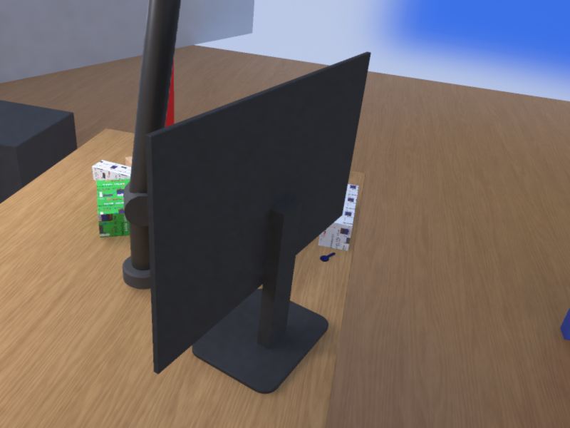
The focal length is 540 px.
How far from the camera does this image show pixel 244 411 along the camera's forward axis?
2.684 feet

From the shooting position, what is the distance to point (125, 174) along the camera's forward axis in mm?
1360

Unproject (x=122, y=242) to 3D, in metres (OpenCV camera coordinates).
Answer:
(-0.355, 0.062, 1.172)

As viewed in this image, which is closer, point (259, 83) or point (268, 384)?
point (268, 384)

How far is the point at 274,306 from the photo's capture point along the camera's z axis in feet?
2.874

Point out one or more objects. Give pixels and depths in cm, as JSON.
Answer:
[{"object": "monitor", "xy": [248, 221], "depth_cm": 75.4}]

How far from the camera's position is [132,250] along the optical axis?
40.17 inches

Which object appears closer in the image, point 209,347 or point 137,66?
point 209,347

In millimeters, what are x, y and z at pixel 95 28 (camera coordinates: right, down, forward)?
(-1693, -1661, 4787)

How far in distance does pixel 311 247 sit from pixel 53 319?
1.830ft

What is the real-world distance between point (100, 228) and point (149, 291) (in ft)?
0.729

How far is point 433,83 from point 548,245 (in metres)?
2.988

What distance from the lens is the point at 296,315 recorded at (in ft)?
3.296

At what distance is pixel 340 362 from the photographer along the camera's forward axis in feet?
6.566

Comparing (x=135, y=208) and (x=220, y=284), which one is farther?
(x=135, y=208)

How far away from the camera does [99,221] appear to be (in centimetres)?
115.7

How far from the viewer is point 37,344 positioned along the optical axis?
895mm

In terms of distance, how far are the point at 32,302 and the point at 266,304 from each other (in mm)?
444
